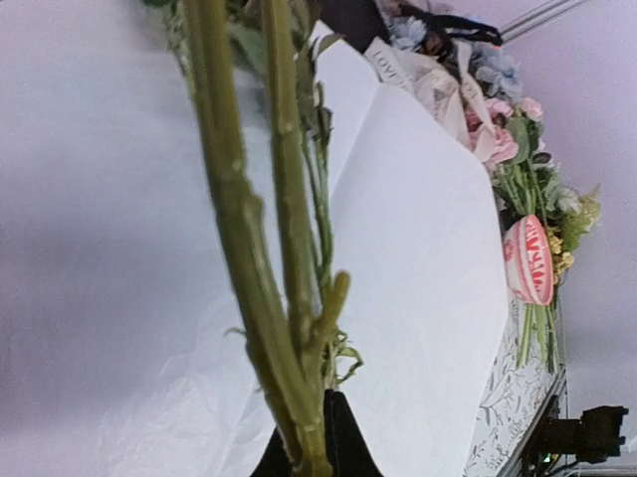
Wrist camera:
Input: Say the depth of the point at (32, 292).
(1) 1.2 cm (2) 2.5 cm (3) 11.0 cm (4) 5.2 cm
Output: (3) 11.0 cm
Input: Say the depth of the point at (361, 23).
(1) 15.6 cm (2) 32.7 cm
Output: (2) 32.7 cm
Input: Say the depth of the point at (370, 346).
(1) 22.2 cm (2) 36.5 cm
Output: (1) 22.2 cm
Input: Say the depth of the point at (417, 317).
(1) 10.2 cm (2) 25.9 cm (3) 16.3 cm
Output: (2) 25.9 cm
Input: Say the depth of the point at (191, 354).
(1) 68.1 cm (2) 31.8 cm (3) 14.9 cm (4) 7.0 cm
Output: (3) 14.9 cm
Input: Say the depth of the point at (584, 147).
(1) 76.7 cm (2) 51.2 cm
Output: (2) 51.2 cm
